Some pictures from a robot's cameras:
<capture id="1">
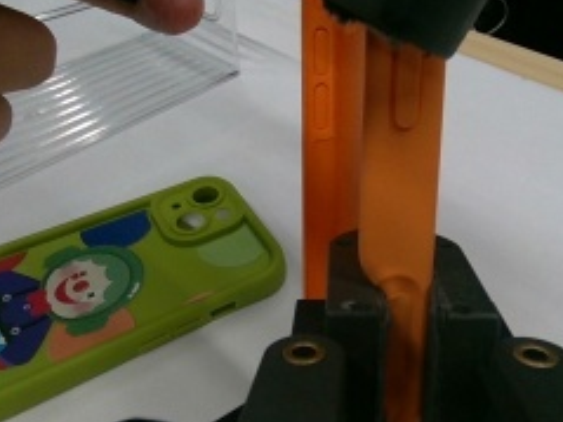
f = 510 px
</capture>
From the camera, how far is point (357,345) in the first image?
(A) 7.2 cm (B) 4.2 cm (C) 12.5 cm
A
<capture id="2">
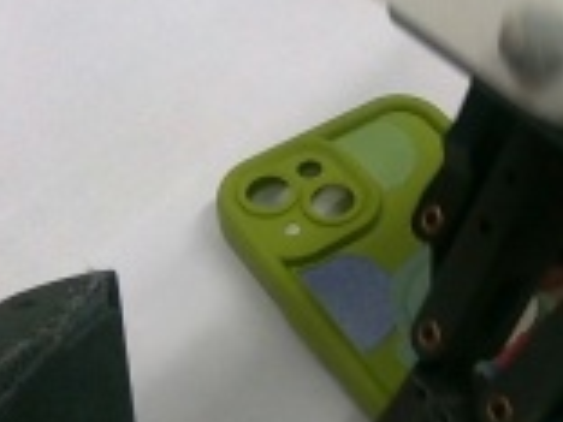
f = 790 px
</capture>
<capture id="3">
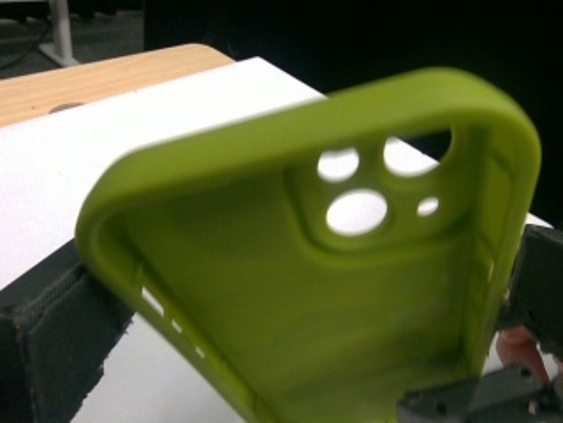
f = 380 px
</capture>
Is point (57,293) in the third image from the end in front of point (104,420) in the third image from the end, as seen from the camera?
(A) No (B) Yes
A
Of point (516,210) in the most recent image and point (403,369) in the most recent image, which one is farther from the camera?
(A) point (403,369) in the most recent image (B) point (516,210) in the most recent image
A
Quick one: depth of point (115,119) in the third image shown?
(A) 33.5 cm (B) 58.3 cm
A
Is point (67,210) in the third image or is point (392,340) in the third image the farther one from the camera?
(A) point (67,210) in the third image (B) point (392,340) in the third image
A
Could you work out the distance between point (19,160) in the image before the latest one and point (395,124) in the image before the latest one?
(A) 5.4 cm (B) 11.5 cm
B
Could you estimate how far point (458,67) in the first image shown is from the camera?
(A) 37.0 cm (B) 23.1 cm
A
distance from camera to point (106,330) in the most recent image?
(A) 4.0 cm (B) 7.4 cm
B
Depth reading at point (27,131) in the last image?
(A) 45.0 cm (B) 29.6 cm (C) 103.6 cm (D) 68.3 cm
B
